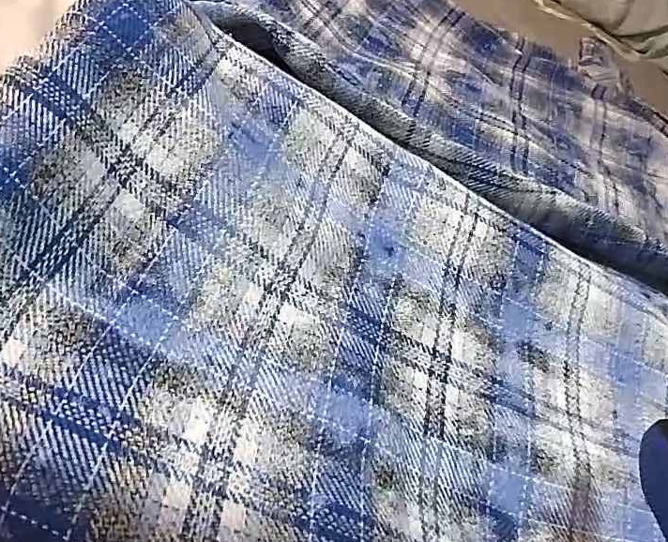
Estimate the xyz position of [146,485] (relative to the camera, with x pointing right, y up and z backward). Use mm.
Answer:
(-31, -33, -84)

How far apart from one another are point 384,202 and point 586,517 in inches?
3.88

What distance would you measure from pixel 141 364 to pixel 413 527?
2.27 inches

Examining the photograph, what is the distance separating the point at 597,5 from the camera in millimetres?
571

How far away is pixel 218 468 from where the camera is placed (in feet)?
0.296

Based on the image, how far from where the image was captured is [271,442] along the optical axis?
0.098 metres

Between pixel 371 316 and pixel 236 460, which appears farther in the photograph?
pixel 371 316

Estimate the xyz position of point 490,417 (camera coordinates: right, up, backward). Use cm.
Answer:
(3.6, -3.5, -13.0)

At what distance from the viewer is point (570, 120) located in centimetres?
29.7

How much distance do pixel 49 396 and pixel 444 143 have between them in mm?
144

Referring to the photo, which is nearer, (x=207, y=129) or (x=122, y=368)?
(x=122, y=368)

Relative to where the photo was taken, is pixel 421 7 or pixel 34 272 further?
pixel 421 7

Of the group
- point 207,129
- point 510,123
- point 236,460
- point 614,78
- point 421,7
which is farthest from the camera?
point 614,78

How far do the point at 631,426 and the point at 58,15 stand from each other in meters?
0.233

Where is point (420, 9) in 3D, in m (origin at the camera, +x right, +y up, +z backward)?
(0.046, 0.153, -0.312)

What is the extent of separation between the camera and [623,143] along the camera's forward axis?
0.300m

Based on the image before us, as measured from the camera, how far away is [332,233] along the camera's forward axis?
14.1 cm

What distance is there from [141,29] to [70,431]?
9.2cm

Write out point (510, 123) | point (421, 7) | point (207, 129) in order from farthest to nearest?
point (421, 7)
point (510, 123)
point (207, 129)

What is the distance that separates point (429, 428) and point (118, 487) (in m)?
0.067

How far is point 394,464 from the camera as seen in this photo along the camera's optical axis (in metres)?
0.109

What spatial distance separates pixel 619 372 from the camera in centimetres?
15.9

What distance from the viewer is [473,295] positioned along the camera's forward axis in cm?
15.4
